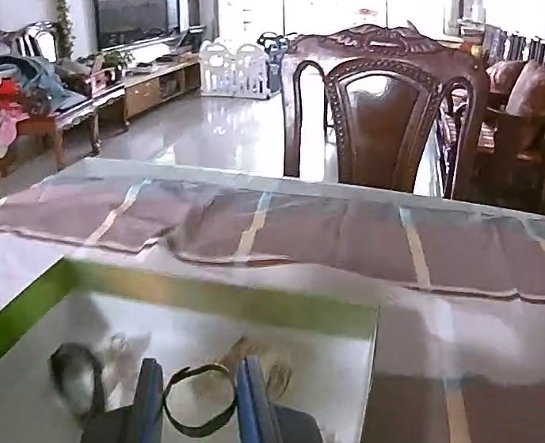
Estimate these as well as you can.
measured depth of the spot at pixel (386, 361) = 15.6 inches
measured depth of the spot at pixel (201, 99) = 190.0 inches
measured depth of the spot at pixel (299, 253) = 22.1 inches
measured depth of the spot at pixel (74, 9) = 142.0 inches
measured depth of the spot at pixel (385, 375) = 15.0 inches
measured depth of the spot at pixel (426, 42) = 36.4 inches
